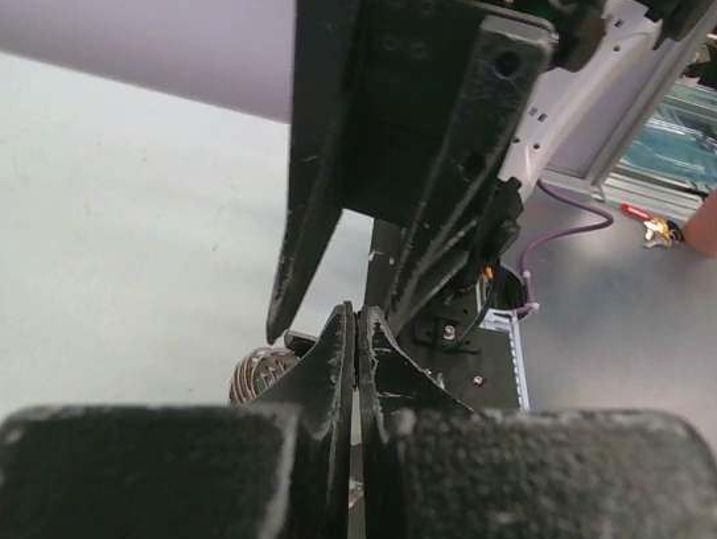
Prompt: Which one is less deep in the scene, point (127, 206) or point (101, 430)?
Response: point (101, 430)

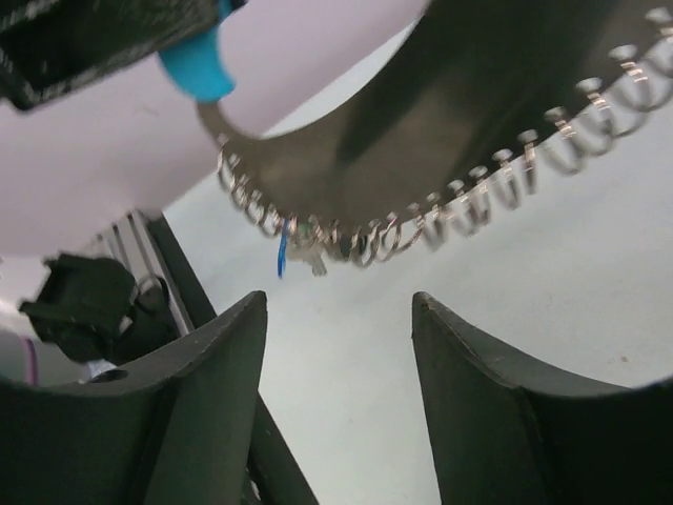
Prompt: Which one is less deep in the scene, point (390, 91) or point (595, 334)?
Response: point (390, 91)

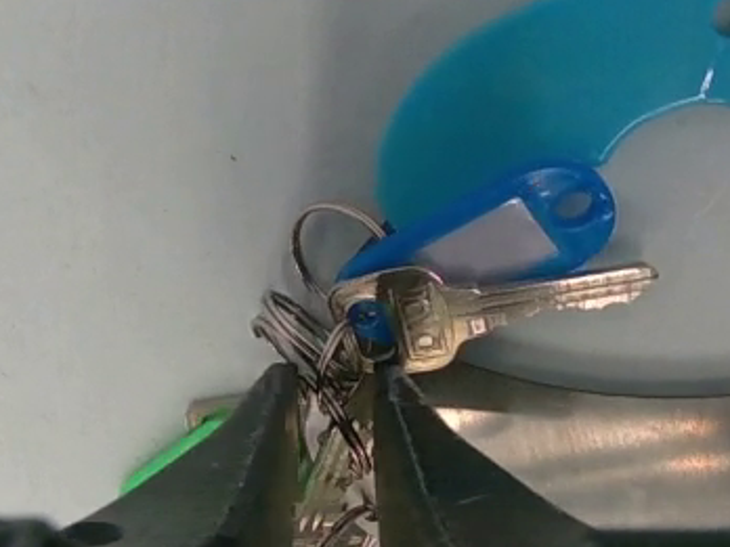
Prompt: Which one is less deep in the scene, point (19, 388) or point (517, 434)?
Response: point (517, 434)

